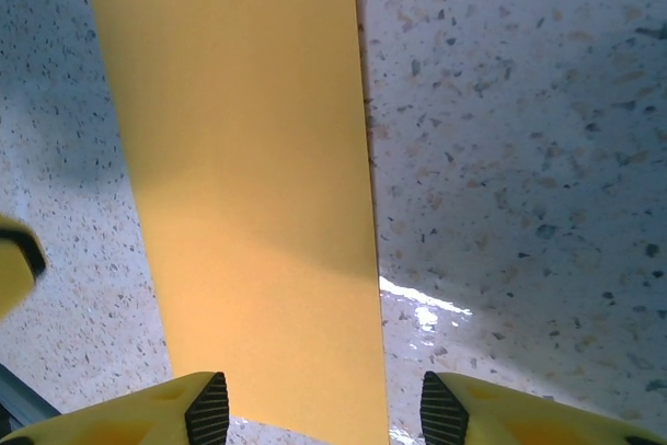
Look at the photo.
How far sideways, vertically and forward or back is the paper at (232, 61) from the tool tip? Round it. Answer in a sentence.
For the jaws to reach the paper at (232, 61), they need to travel 3 cm to the left, 6 cm up and 6 cm forward.
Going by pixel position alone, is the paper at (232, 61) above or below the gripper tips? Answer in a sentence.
The paper at (232, 61) appears above the gripper tips in the shot.
